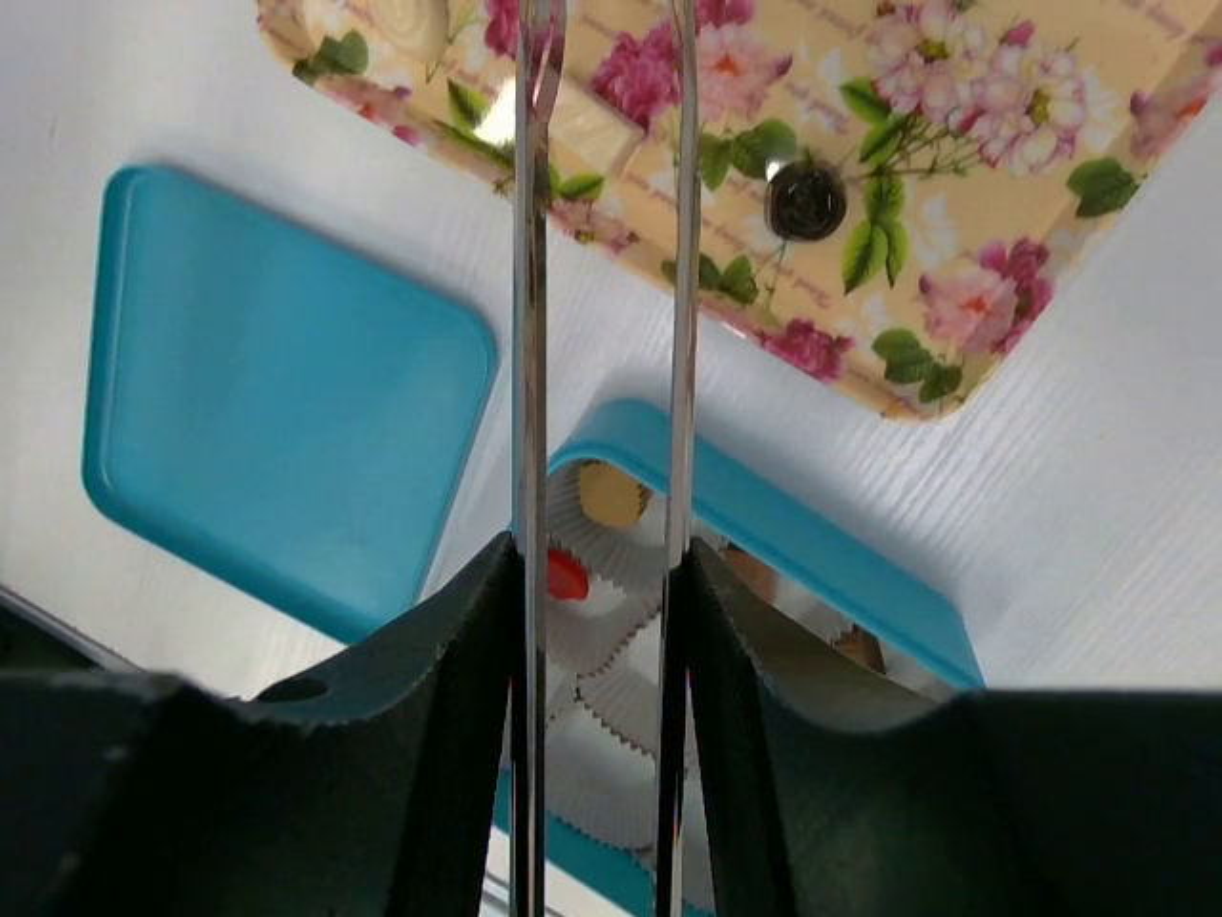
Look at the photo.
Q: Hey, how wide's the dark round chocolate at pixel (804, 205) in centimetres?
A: 2.6
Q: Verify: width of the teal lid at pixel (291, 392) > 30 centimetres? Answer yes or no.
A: No
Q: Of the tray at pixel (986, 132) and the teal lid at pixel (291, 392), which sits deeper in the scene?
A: teal lid
